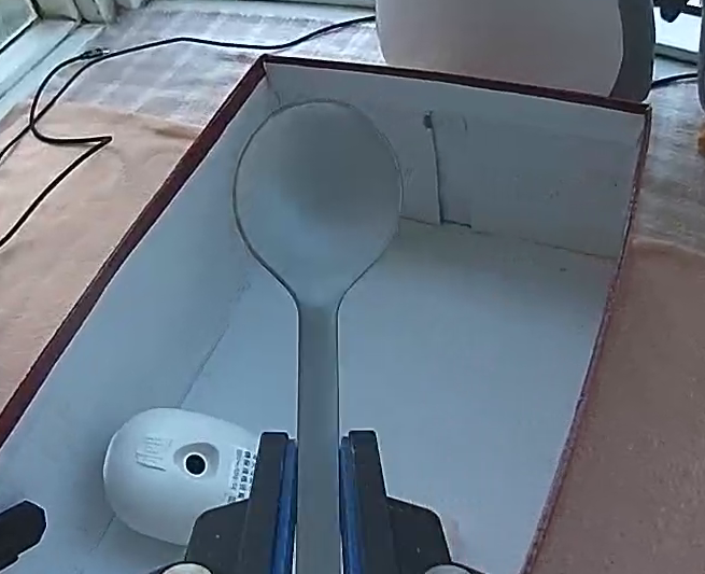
[request] How far is the surface at 267,135 from where the picture was taken? Use inches. Number only.
[reply] 6.1
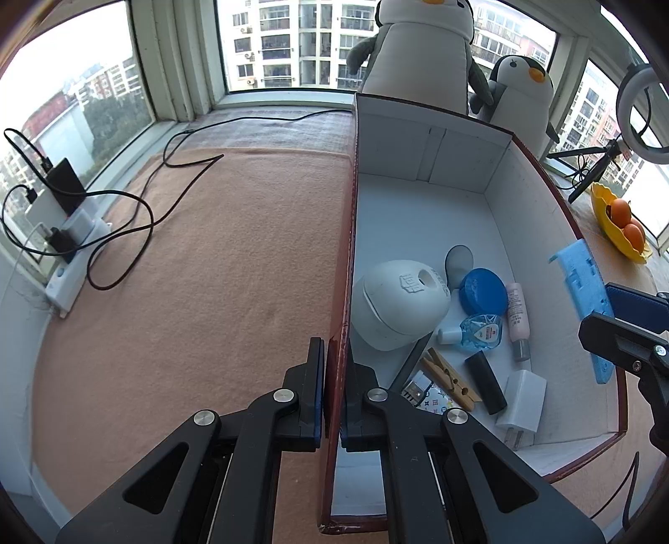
[request] How far is the surface at 300,449 from where the picture was taken? Use inches. Number only.
[reply] 2.7
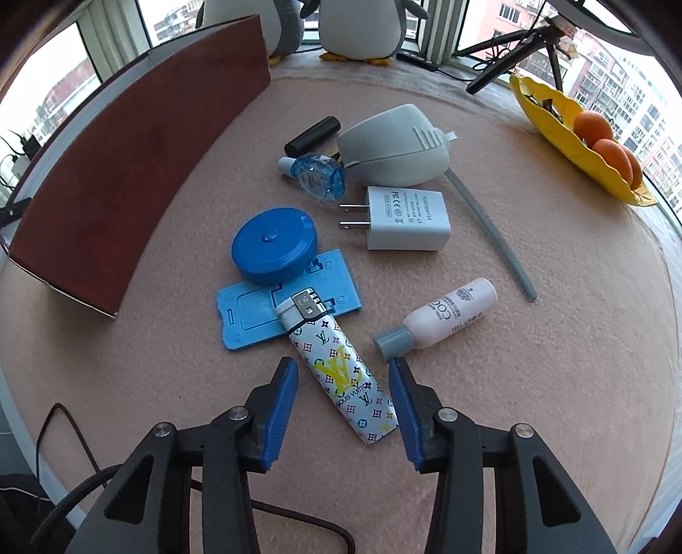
[request] How far is the surface at 125,308 from where the picture was taken? Use inches. Number only.
[reply] 5.6
